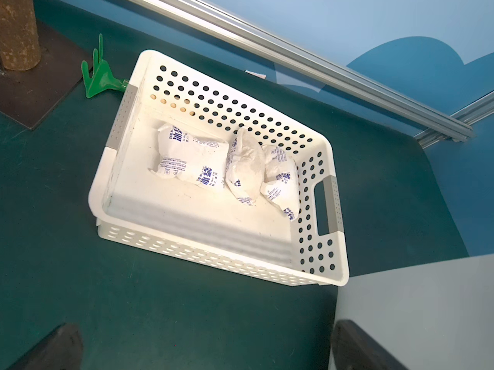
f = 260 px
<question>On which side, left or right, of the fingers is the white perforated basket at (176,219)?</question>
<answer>Left.</answer>
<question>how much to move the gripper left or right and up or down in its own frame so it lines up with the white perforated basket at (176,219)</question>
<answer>Left 4.1 centimetres and down 10.3 centimetres.</answer>
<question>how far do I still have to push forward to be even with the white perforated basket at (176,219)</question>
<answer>20.0 centimetres.</answer>
